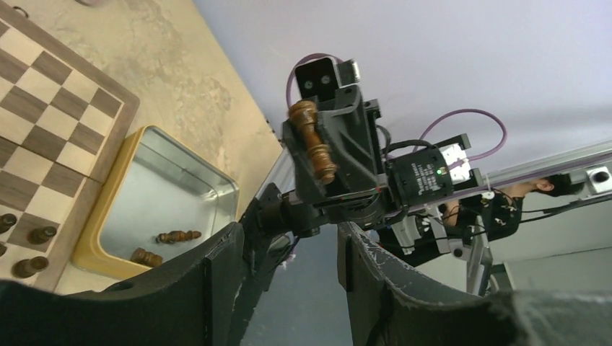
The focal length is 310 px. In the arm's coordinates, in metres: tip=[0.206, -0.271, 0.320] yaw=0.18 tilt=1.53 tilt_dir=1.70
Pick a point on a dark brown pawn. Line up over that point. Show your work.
Dark brown pawn: pixel (26, 267)
Where the gripper would land: (21, 319)
Offset right in the picture ≈ -0.027 m
Offset up in the picture ≈ 0.030 m
Picture right, in the arm's axes = (cos(yaw), sin(yaw)) = (cos(0.18), sin(0.18)) = (0.984, 0.179)
Picture up, in the arm's axes = (-sin(yaw), cos(yaw)) = (-0.179, 0.984)
Move = offset right × picture right + offset up × picture up = -0.027 × (0.984, 0.179) + 0.030 × (-0.179, 0.984) = (-0.032, 0.025) m
Goal = tip + move = (0.206, -0.271) + (-0.032, 0.025) = (0.174, -0.246) m
Distance to move = √((-0.032)² + 0.025²) = 0.041 m
Lined up already (within 0.02 m)? 0.041 ≥ 0.02, so no
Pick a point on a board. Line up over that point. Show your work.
Board: pixel (68, 108)
Where the gripper would land: (21, 319)
Offset right in the picture ≈ -0.070 m (as if seen from straight overhead; perspective puts the point's pixel right of the landing spot)
Offset up in the picture ≈ 0.205 m
Picture right, in the arm's axes = (cos(yaw), sin(yaw)) = (cos(0.18), sin(0.18)) = (0.984, 0.179)
Picture up, in the arm's axes = (-sin(yaw), cos(yaw)) = (-0.179, 0.984)
Move = offset right × picture right + offset up × picture up = -0.070 × (0.984, 0.179) + 0.205 × (-0.179, 0.984) = (-0.106, 0.189) m
Goal = tip + move = (0.206, -0.271) + (-0.106, 0.189) = (0.100, -0.082) m
Distance to move = √((-0.106)² + 0.189²) = 0.217 m
Lined up already (within 0.02 m)? 0.217 ≥ 0.02, so no
